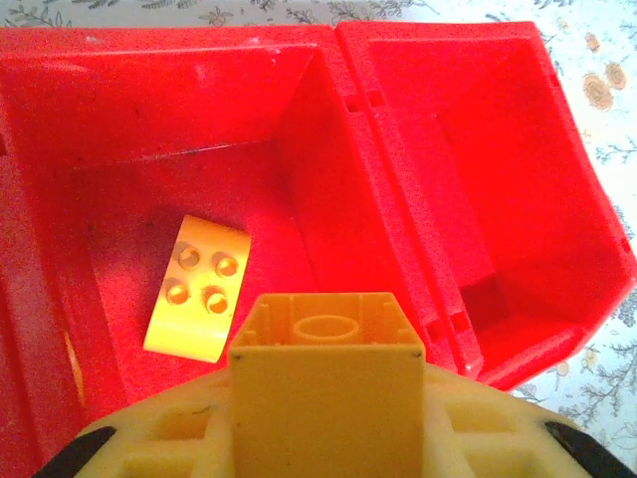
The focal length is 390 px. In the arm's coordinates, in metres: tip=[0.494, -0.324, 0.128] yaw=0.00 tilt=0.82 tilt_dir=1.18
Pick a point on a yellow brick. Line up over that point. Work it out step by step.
Yellow brick: at (323, 382)
Spot straight below the gripper: (248, 370)
Error right in the image ≈ -0.015 m, ignoring height (the point only appears right of the landing spot because of the viewpoint)
Error up in the image ≈ 0.002 m
Image right, in the arm's axes = (cos(yaw), sin(yaw)) = (cos(0.00), sin(0.00)) = (1.000, 0.000)
Image up, in the arm's axes = (-sin(yaw), cos(yaw)) = (0.000, 1.000)
Move = error right * image right + error up * image up = -0.015 * (1.000, 0.000) + 0.002 * (0.000, 1.000) = (-0.015, 0.002) m
Goal = tip + move = (0.494, -0.324) + (-0.015, 0.002) = (0.479, -0.322) m
Distance to move = sqrt((-0.015)^2 + 0.002^2) = 0.015 m
Lined up before moving (within 0.02 m)? 0.015 < 0.02, so yes
